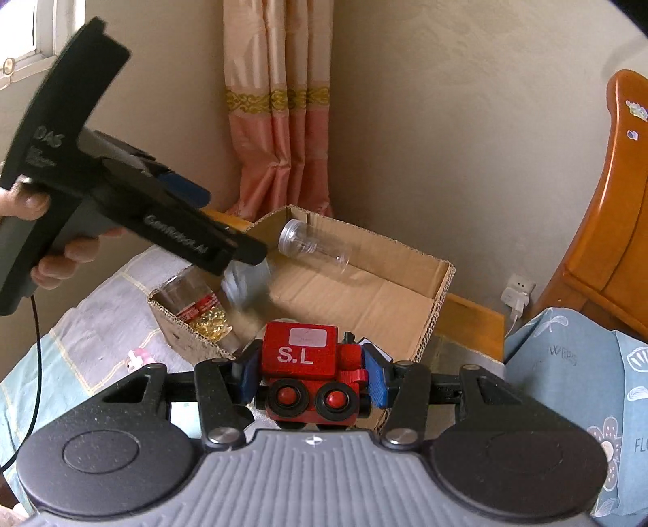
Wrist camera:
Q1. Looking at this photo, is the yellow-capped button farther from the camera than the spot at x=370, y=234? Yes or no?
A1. I don't see a yellow-capped button.

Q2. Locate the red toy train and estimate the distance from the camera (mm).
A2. x=310, y=365, 117 millimeters

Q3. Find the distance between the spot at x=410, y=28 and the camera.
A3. 562 millimeters

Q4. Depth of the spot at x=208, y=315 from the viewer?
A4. 270 millimeters

